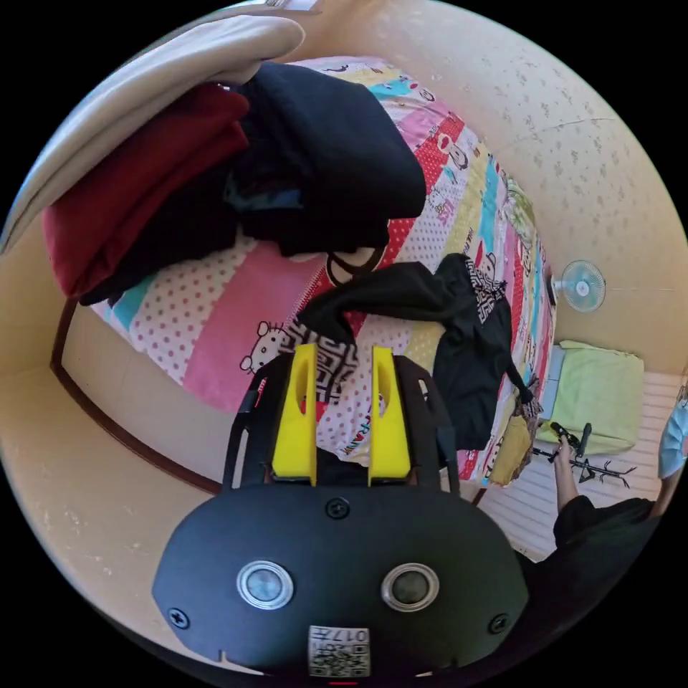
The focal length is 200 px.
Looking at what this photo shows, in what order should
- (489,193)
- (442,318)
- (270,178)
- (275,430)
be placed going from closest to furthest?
(275,430), (270,178), (442,318), (489,193)

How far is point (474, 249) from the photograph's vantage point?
442mm

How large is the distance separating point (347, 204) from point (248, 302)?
0.542 feet

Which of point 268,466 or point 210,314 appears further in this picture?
point 210,314

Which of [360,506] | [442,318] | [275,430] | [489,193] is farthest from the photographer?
[489,193]

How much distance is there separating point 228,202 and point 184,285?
0.376ft

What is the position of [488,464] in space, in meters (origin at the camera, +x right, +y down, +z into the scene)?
(0.531, 0.424, 0.578)

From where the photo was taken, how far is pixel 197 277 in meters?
0.20

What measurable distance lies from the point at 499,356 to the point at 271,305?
1.946 ft

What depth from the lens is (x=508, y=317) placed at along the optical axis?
0.51 m

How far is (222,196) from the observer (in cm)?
16.7

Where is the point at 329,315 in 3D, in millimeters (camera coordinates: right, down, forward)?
(-23, -46, 263)

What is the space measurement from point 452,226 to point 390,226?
212 mm

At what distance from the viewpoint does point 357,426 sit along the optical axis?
11.89 inches

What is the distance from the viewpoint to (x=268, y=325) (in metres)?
0.24

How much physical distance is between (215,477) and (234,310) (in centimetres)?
86.9

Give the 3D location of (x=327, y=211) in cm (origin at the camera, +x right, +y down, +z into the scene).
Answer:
(-2.2, -15.6, 19.5)

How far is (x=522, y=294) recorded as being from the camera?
2.000 ft

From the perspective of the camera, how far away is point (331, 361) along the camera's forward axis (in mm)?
269

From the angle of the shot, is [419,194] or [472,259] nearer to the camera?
[419,194]

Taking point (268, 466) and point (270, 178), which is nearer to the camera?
point (268, 466)

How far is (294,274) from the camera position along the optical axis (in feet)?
0.85

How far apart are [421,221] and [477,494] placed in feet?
8.91
